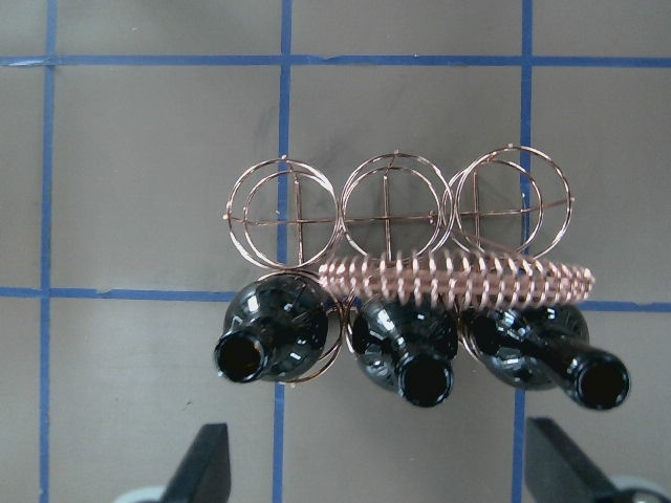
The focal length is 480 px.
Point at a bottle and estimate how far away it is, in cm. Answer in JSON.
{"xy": [276, 322], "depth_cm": 26.9}
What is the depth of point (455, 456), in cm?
48.2
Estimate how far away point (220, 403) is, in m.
0.492
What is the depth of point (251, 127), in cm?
48.7
